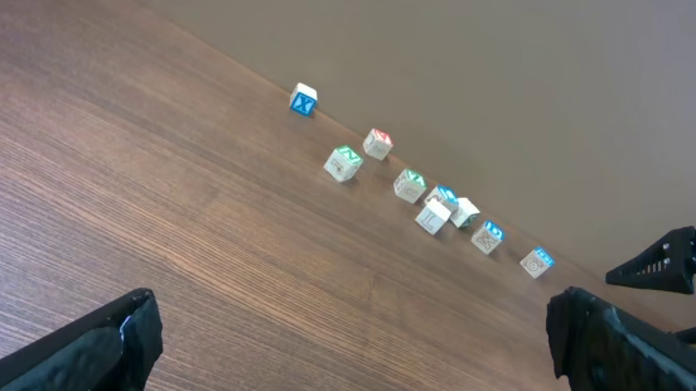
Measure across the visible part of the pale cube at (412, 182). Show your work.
Physical span ≈ 4.1 cm
Endpoints: (399, 196), (421, 174)
Apparent span = sqrt((421 - 399)^2 + (196 - 174)^2) = 31 px
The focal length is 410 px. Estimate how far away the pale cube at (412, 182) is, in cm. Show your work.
Depth = focal length * physical span / apparent span = 410 * 4.1 / 31 = 54.2 cm
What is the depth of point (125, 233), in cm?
27.5
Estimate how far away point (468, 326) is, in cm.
40.8
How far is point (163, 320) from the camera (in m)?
0.24
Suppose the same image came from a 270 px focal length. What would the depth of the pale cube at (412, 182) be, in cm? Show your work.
Depth = focal length * physical span / apparent span = 270 * 4.1 / 31 = 35.7 cm
